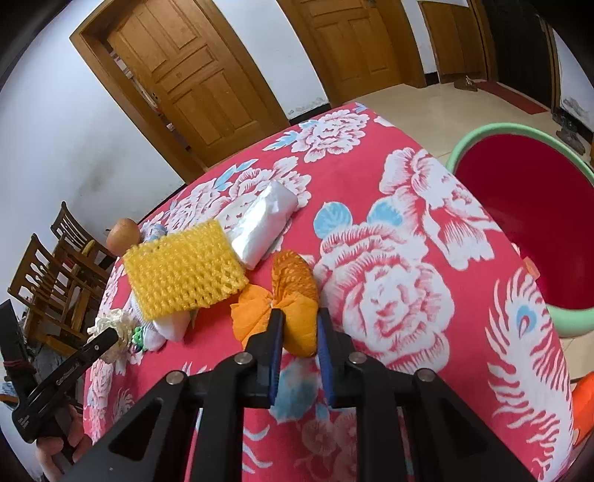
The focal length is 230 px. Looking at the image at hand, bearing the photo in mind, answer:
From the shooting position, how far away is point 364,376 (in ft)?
0.219

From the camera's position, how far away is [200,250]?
0.148m

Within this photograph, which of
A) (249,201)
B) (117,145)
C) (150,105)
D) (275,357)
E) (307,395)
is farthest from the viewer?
(150,105)

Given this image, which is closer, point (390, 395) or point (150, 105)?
point (390, 395)

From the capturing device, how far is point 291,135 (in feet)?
0.996

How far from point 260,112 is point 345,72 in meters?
0.828

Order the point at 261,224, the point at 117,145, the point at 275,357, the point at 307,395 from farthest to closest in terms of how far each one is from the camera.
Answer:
the point at 117,145 → the point at 261,224 → the point at 307,395 → the point at 275,357

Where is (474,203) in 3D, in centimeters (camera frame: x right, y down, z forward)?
(12.8, -3.9, 12.5)

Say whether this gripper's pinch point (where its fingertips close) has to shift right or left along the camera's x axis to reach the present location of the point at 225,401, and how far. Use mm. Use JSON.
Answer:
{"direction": "left", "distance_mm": 22}

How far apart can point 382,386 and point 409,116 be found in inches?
65.39

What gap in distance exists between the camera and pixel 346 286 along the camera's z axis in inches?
5.42

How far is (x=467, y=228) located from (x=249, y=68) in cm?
170.6

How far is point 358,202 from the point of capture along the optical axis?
6.78 inches

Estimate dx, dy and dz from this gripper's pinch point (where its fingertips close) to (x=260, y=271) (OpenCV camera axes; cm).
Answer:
(-3.0, -2.6, 4.5)

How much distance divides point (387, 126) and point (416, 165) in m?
0.091

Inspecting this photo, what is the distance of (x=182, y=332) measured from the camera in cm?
15.8

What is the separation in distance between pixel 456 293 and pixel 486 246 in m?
0.041

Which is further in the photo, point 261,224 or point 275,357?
point 261,224

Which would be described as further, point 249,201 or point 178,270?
point 249,201

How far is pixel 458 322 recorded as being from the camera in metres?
0.096

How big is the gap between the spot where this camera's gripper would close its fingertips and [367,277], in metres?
0.049

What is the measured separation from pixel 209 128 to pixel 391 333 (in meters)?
2.111

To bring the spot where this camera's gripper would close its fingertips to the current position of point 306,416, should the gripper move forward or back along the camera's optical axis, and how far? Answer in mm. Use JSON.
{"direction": "back", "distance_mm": 27}

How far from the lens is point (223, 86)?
1363mm

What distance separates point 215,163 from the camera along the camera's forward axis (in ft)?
6.390

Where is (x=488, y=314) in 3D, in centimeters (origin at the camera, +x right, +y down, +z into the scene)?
(10.3, 3.1, 8.8)

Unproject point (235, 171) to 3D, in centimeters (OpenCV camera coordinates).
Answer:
(-9.1, -12.6, 30.7)
